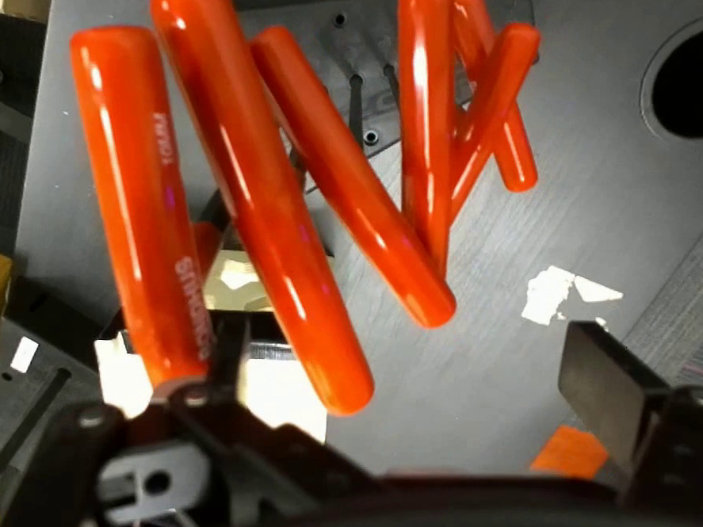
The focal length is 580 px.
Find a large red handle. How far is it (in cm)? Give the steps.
Location: (115, 51)
Edges: (101, 212), (184, 196)
Span in the image = √((184 - 101)² + (212 - 196)²) = 85 px
Real span ≈ 1.9 cm
Distance = focal length × real span / span in the image = 580 × 1.9 / 85 = 13.0 cm
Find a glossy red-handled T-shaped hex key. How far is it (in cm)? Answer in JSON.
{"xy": [259, 186], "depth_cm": 14.1}
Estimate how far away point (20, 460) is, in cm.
52.4
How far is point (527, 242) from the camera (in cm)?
45.4
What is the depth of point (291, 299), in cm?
15.2
